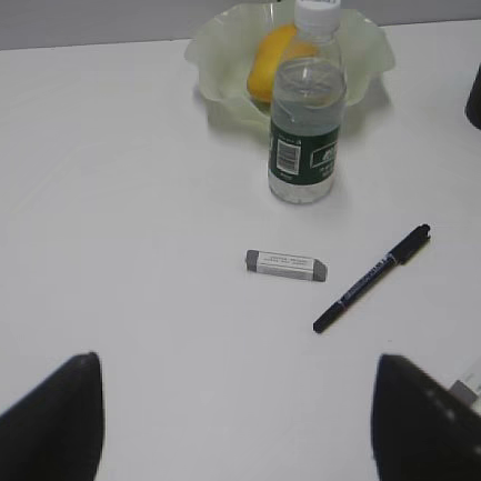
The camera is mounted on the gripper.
Say the move that gets the fingers lined up with the bottle.
Move 6.0 cm to the right and 4.1 cm up.
how far left or right do the fingers have to go to be in line with the eraser at <298, 267>
Looks like 5.5 cm to the right.
How far across, left or right, is the black pen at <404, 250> from the jaws?
Estimate: 14.1 cm to the right.
Tool tip moves 48 cm along its heading. Still short of the eraser at <298, 267> afterwards?
no
